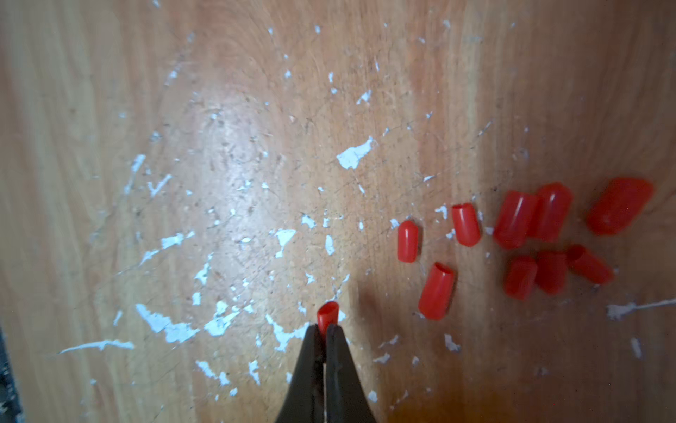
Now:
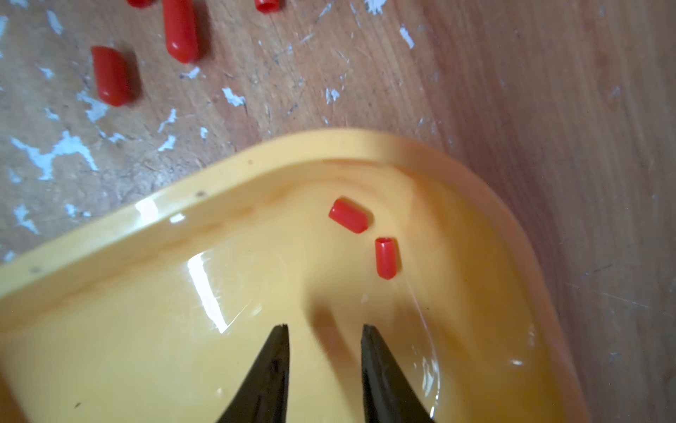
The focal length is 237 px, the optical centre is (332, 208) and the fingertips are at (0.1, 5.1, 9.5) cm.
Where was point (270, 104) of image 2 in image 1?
[482, 359]
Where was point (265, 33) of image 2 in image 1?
[499, 304]
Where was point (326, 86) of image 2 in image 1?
[540, 362]
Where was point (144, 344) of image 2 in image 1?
out of view
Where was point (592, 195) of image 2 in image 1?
out of view
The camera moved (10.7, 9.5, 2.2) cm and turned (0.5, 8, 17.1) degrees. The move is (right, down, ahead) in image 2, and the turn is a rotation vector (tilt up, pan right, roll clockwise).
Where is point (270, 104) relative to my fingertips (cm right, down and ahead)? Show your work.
In image 1: (482, 359)
Lens distortion: small
With the camera's turn undone = (482, 359) rotated by (-0.5, -8, -17.1) degrees = (474, 307)
Disparity in x = 474 - 270 = 204 px
Pixels from centre = 474 - 332 = 142 px
Depth = (focal length * move right - pixels from centre * move ahead) / disparity = (237 * 10.7 - 142 * 2.2) / 204 = (2535.9 - 312.4) / 204 = 2223.5 / 204 = 10.9 cm
Right of the camera: about -2.8 cm
Down from the camera: about -4.4 cm
From the fingertips = (right, down, depth) - fingertips = (-2.8, -4.4, 10.9) - (0.1, 5.1, 9.5) = (-2.9, -9.5, 1.4) cm
Would the fingertips close on that exact spot? no
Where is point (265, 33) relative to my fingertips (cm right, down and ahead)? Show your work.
In image 1: (499, 304)
Lens distortion: small, but non-square pixels can throw off triangulation
Depth by eye: about 10.7 cm
Right of the camera: about -3.0 cm
Down from the camera: about -7.3 cm
From the fingertips = (right, down, depth) - fingertips = (-3.0, -7.3, 10.7) - (0.1, 5.1, 9.5) = (-3.1, -12.4, 1.2) cm
Would the fingertips close on that exact spot? no
